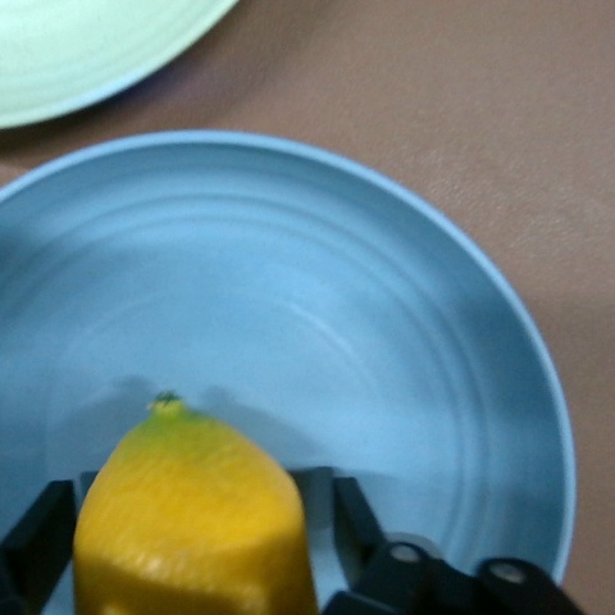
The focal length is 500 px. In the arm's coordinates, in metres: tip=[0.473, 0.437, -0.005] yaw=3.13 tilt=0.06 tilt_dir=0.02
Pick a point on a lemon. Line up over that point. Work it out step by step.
Lemon: pixel (192, 524)
Where the gripper would land: (205, 489)
Gap right in the image ≈ 0.004 m
Gap up in the image ≈ 0.019 m, after correcting for the viewing angle (in raw pixels, the point is below the landing spot)
Image right, in the arm's axes = (cos(yaw), sin(yaw)) = (cos(3.13), sin(3.13)) = (-1.000, 0.012)
Image up, in the arm's axes = (-sin(yaw), cos(yaw)) = (-0.012, -1.000)
Move = gap right × image right + gap up × image up = 0.004 × (-1.000, 0.012) + 0.019 × (-0.012, -1.000) = (-0.004, -0.019) m
New position = tip + move = (0.473, 0.437) + (-0.004, -0.019) = (0.469, 0.418) m
Distance to move = √((-0.004)² + (-0.019)²) = 0.019 m
Lined up to begin with (within 0.02 m)? 0.019 < 0.02, so yes
